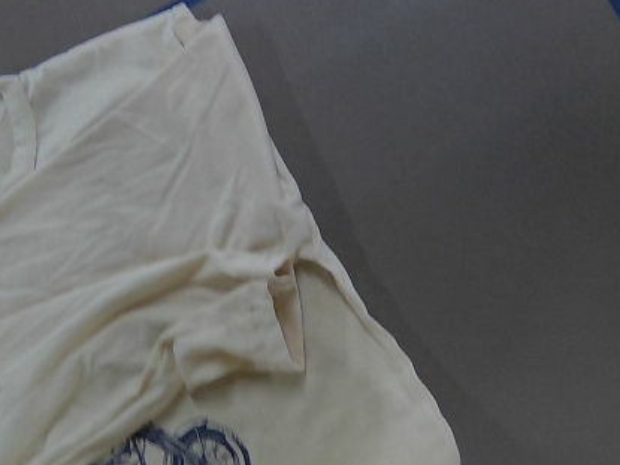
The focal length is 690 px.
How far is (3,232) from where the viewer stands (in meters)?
0.435

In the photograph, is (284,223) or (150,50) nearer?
(284,223)

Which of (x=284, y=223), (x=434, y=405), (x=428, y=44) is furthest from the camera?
(x=428, y=44)

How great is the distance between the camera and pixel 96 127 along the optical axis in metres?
0.428

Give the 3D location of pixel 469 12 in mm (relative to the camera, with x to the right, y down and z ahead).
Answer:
(96, -132, 416)

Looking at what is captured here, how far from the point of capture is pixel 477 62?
0.411 metres

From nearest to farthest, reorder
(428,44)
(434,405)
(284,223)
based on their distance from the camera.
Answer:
(434,405) < (284,223) < (428,44)

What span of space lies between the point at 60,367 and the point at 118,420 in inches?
1.90

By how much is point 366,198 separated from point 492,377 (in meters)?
0.125

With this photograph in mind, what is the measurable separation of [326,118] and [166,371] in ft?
0.588

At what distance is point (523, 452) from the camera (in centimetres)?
37.6

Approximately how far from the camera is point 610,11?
39.8 cm

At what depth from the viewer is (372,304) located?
0.407 m

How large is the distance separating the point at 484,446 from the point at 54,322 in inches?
10.12

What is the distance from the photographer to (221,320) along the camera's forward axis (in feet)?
1.251

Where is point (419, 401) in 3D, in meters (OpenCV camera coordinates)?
(0.056, 0.087, 0.357)

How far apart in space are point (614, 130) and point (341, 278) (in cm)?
17.4

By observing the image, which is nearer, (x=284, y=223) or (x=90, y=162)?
(x=284, y=223)

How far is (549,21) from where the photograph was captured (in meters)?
0.404

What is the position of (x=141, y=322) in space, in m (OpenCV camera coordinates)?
(-0.098, 0.052, 0.399)

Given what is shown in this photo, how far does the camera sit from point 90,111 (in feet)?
1.421

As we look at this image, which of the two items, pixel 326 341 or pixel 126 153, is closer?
pixel 326 341

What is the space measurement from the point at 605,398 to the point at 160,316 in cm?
24.8
